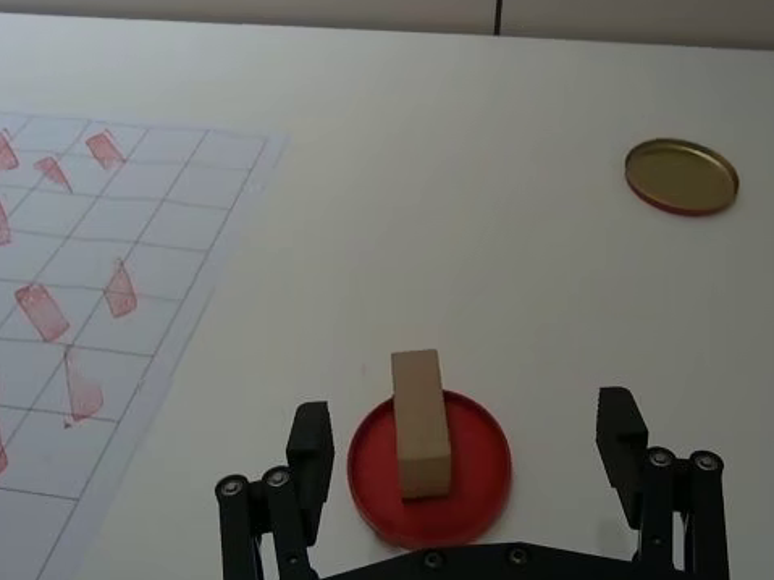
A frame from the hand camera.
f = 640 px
**Question:** Give your best guess for how wide the blocky wooden stamp is. Measure in cm. No need to be exact.
**Answer:** 2 centimeters

**Question:** How long is the blocky wooden stamp please, in cm? No need to be exact.
**Answer:** 5 centimeters

